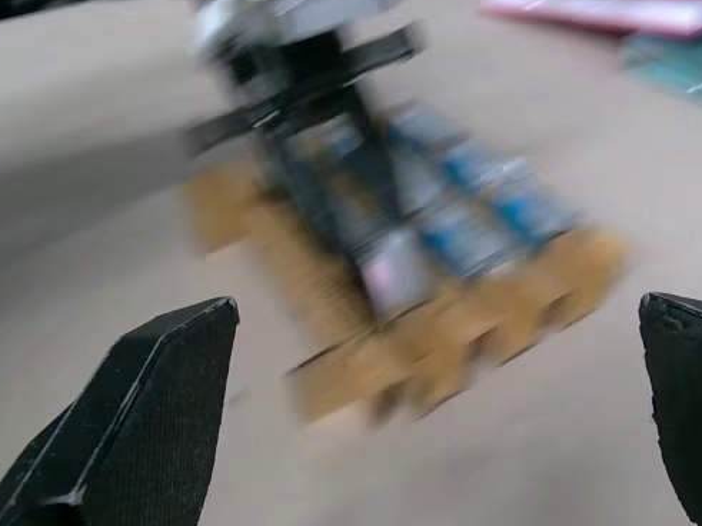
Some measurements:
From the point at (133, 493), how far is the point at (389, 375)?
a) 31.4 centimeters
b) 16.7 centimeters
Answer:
b) 16.7 centimeters
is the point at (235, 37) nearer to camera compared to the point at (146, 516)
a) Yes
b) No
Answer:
b) No
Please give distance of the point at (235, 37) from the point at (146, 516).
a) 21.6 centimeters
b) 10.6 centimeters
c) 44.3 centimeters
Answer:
a) 21.6 centimeters
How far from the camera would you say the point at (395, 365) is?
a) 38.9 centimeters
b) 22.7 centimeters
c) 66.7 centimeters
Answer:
b) 22.7 centimeters
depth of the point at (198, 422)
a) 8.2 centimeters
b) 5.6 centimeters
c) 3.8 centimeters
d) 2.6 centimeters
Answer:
a) 8.2 centimeters
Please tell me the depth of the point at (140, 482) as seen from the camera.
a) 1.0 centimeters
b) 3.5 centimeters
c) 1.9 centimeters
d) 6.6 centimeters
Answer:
d) 6.6 centimeters
